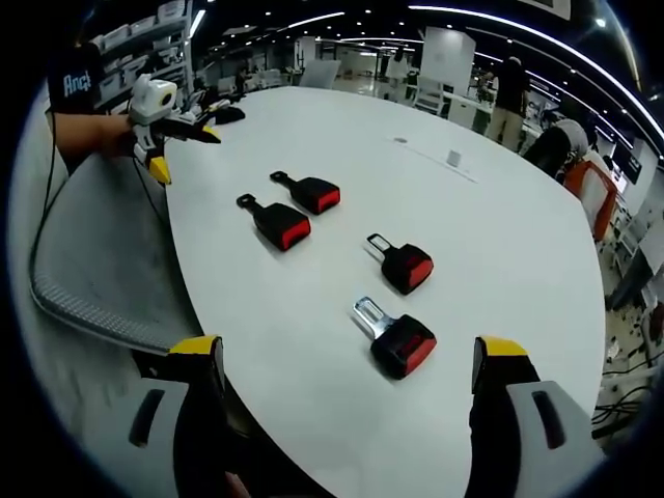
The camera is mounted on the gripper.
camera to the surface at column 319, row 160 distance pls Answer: About 49.0 centimeters
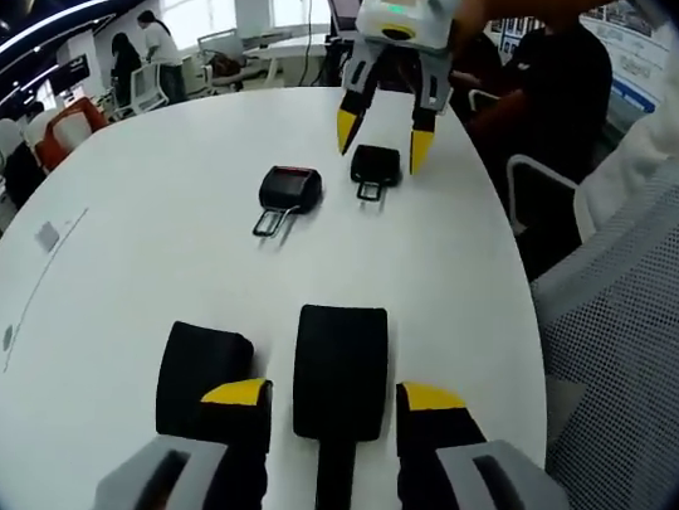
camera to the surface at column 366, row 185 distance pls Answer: About 26.3 centimeters
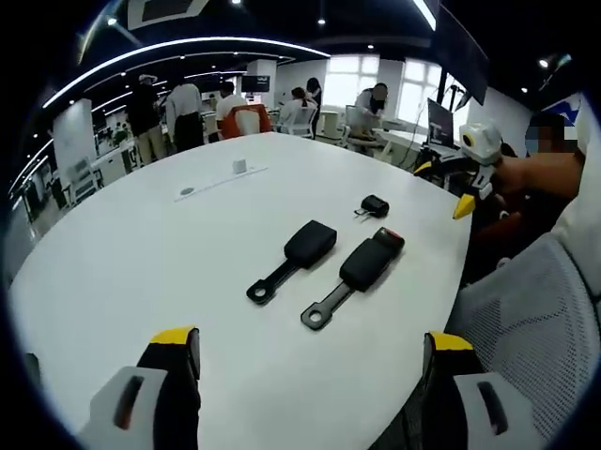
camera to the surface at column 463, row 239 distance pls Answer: About 37.2 centimeters
